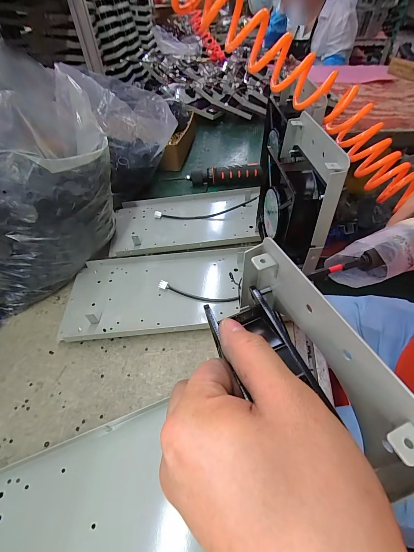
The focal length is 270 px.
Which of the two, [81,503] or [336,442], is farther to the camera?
[81,503]

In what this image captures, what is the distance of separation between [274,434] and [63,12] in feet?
4.023

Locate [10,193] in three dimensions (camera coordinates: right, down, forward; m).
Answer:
(-0.254, -0.107, 0.348)

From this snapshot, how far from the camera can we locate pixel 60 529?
25.3 centimetres

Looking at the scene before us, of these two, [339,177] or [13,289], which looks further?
[13,289]

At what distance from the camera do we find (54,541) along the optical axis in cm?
24.8

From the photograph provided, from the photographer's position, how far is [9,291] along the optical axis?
0.420 meters

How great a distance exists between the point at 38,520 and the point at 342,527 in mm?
316

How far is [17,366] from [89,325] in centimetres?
10.9

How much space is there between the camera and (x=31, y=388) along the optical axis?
356 millimetres

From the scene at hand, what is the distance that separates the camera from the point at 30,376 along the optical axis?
36.8 cm

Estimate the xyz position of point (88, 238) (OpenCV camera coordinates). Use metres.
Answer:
(-0.194, -0.061, 0.440)

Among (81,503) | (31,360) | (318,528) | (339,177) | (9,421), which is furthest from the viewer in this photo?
(31,360)

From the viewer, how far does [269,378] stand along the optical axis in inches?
4.69

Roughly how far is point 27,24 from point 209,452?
1.302 m

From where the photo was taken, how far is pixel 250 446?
93mm

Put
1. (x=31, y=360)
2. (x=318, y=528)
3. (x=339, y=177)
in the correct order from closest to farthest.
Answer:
(x=318, y=528) < (x=339, y=177) < (x=31, y=360)

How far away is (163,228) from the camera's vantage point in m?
0.551

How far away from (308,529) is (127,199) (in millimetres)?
611

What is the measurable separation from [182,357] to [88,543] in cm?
19.7

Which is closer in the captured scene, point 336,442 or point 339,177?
point 336,442

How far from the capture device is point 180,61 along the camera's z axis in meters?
1.019

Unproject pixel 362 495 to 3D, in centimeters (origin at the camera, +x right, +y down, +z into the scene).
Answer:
(4.9, 6.9, 8.4)
